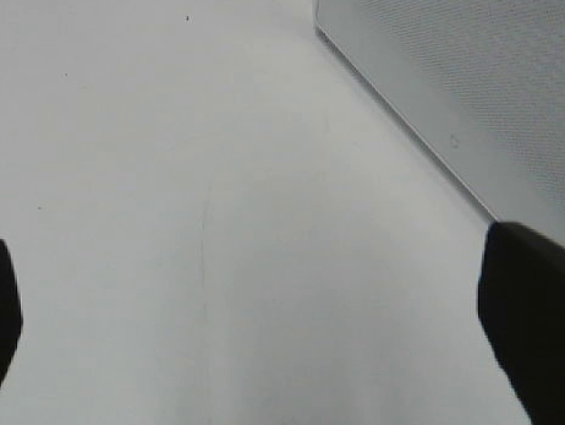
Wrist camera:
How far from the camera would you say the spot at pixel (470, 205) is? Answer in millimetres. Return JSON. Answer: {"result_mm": 444}
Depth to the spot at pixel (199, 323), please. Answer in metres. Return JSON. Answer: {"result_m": 0.382}
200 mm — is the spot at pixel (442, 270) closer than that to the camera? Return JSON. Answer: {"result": false}
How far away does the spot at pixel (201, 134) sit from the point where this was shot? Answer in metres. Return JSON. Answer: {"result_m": 0.468}
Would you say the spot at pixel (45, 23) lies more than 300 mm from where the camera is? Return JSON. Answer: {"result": true}
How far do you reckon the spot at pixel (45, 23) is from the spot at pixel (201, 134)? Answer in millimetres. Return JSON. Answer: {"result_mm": 198}
